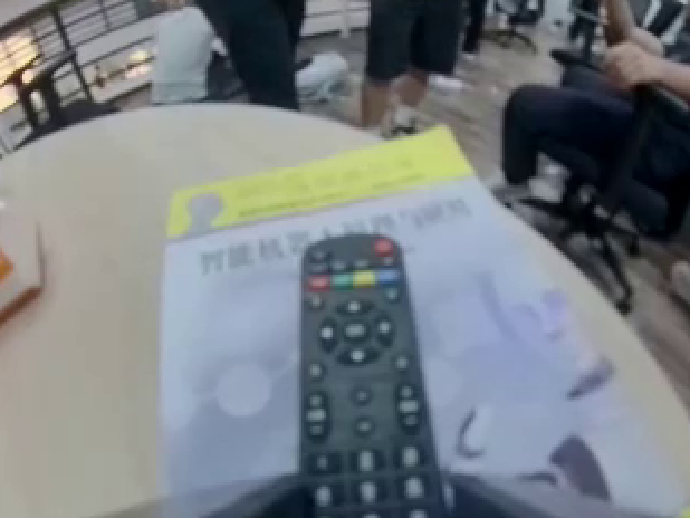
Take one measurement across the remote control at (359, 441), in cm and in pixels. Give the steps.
Real size ≈ 4.1 cm
Opposite edges: (301, 444), (433, 439)
Apparent size = √((433 − 301)² + (444 − 439)²) = 132 px
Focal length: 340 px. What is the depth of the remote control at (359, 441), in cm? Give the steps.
Depth = focal length × real size ÷ apparent size = 340 × 4.1 ÷ 132 = 10.6 cm
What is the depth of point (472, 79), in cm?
221.1
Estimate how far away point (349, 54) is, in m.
2.333
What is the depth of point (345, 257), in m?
0.131
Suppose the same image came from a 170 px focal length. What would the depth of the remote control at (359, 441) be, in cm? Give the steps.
Depth = focal length × real size ÷ apparent size = 170 × 4.1 ÷ 132 = 5.3 cm
